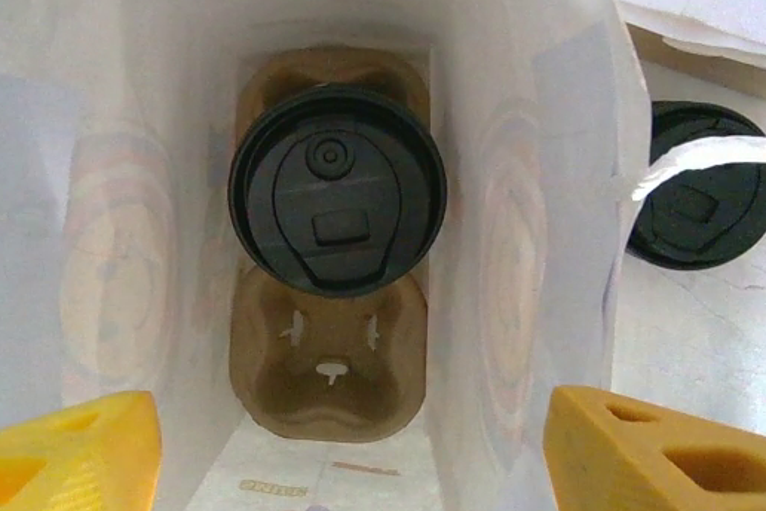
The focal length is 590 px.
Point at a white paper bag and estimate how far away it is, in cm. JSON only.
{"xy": [548, 67], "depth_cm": 13.6}
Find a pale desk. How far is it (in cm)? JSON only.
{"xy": [748, 349], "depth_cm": 35.5}
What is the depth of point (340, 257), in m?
0.233
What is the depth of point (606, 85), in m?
0.109
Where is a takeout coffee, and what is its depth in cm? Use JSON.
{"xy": [337, 189], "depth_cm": 22.3}
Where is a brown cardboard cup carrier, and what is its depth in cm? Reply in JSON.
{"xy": [330, 372], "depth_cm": 35.7}
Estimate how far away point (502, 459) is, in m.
0.166
